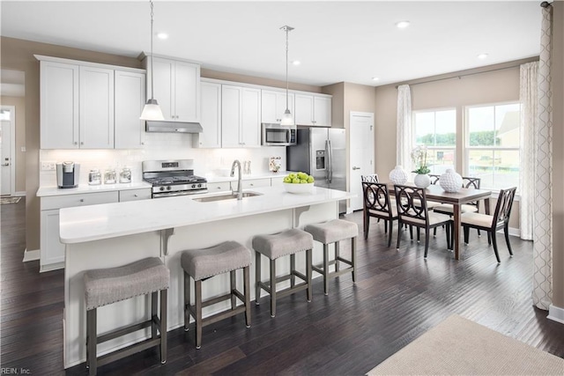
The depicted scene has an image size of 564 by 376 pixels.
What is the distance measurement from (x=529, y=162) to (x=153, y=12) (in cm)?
520

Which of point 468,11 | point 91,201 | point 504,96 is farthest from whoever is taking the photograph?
point 504,96

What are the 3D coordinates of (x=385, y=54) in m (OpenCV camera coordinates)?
(1.45, -1.87, 4.68)

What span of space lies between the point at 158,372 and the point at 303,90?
571cm

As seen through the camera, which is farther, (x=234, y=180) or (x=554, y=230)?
(x=234, y=180)

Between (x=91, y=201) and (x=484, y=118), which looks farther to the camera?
(x=484, y=118)

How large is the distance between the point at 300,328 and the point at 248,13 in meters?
2.93

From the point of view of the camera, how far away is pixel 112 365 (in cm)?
214

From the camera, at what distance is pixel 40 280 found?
11.4 ft

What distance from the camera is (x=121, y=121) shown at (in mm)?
4363

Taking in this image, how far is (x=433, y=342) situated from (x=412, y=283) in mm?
1364

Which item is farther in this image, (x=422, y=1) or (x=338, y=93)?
(x=338, y=93)

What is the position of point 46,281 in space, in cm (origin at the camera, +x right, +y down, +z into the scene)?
(-243, 96, 346)

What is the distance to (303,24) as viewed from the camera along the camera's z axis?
11.7 feet

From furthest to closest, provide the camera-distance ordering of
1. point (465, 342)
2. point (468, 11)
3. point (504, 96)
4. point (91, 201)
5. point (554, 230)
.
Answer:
1. point (504, 96)
2. point (91, 201)
3. point (468, 11)
4. point (554, 230)
5. point (465, 342)

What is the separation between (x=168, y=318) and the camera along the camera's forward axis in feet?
8.32

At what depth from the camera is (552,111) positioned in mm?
2658

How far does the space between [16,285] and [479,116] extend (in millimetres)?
6775

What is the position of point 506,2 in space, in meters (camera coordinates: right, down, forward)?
(2.07, -1.71, 3.09)

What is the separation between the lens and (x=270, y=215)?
3082 millimetres

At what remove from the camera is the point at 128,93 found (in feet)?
14.4

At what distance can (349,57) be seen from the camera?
4.85 meters

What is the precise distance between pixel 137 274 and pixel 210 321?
65 cm
